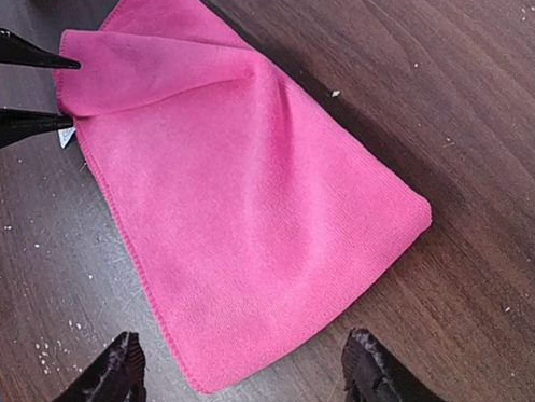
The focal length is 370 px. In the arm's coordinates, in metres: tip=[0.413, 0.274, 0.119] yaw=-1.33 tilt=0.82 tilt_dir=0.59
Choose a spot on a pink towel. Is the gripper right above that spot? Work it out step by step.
Pink towel: at (257, 216)
Going straight down, the gripper lands at: (303, 319)
Offset right in the image ≈ -0.023 m
Offset up in the image ≈ 0.055 m
Image right, in the arm's axes = (cos(yaw), sin(yaw)) = (cos(-1.33), sin(-1.33)) = (0.238, -0.971)
Image up, in the arm's axes = (-sin(yaw), cos(yaw)) = (0.971, 0.238)
Move = offset right * image right + offset up * image up = -0.023 * (0.238, -0.971) + 0.055 * (0.971, 0.238) = (0.048, 0.035) m
Target = tip + move = (0.413, 0.274) + (0.048, 0.035) = (0.461, 0.309) m
Distance to move = sqrt(0.048^2 + 0.035^2) = 0.059 m
Lined up (within 0.02 m)? 0.059 >= 0.02, so no
